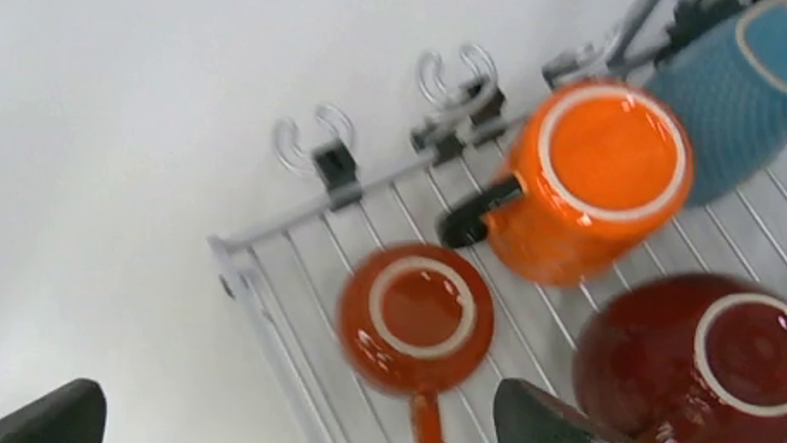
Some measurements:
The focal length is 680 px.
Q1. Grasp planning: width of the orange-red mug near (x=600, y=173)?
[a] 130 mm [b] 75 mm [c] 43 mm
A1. [b] 75 mm

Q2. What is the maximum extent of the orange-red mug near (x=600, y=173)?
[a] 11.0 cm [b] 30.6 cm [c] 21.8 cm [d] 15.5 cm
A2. [a] 11.0 cm

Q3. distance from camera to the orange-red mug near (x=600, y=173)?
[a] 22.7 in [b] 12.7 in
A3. [b] 12.7 in

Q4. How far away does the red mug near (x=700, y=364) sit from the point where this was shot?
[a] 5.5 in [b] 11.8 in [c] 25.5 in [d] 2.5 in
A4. [b] 11.8 in

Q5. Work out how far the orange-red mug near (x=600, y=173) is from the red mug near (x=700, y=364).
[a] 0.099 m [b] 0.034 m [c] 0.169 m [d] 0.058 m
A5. [a] 0.099 m

